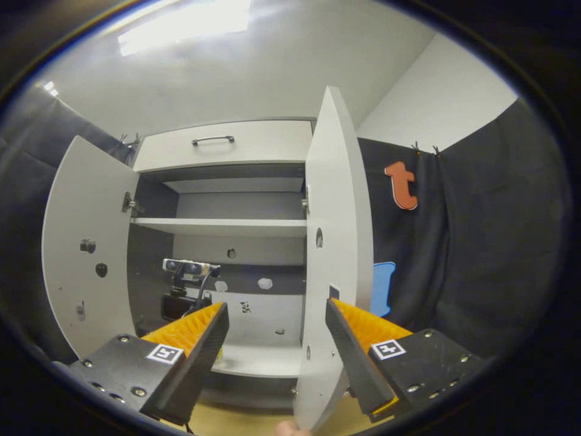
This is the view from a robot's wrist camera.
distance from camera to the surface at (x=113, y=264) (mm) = 288
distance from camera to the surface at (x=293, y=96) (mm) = 1372
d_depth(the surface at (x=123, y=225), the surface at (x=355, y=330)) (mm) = 242
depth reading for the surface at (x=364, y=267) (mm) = 142
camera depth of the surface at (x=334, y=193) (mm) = 212
